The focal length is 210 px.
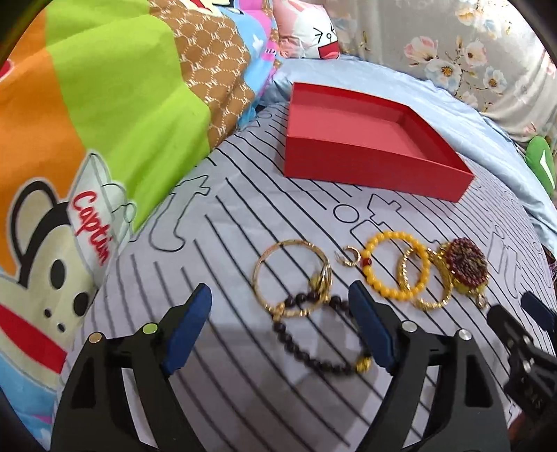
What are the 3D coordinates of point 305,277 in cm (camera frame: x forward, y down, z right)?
(15.1, 3.7, 2.0)

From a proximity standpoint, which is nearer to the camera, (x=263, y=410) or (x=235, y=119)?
(x=263, y=410)

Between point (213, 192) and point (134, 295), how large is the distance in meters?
0.120

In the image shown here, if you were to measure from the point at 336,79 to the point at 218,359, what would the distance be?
1.889 feet

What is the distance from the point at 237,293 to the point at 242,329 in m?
0.026

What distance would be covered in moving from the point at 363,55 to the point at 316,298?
1224 millimetres

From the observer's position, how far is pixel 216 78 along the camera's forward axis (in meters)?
0.230

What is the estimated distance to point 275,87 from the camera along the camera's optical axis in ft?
1.301

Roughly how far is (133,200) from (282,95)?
376 mm

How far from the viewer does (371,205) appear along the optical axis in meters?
0.202

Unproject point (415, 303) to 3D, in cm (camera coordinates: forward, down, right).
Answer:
(13.5, 6.1, 10.8)

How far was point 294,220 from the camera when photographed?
183mm

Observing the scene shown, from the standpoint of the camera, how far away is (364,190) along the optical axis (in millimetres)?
216

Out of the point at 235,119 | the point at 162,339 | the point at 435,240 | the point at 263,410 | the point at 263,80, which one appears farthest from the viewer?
the point at 263,80

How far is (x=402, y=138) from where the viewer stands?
0.317 metres

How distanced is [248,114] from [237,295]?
31.3 centimetres

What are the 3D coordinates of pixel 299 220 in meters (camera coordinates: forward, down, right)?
(0.184, -0.005, 0.018)

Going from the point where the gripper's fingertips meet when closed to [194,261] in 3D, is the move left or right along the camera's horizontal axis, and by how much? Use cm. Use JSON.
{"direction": "left", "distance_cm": 6.4}

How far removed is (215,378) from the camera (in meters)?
0.103

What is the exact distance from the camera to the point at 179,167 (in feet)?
0.686

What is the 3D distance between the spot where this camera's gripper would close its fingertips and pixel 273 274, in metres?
0.021

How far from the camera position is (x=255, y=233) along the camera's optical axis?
0.567 ft

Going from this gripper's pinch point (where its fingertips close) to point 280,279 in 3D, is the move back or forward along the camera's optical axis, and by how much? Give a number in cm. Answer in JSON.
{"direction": "forward", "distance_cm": 1.9}

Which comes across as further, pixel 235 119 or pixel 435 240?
pixel 235 119

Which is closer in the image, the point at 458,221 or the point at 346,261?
the point at 346,261

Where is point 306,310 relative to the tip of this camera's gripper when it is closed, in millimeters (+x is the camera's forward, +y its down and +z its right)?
(6, 22, 20)

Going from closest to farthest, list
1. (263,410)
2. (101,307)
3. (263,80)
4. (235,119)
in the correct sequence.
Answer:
(263,410) < (101,307) < (235,119) < (263,80)
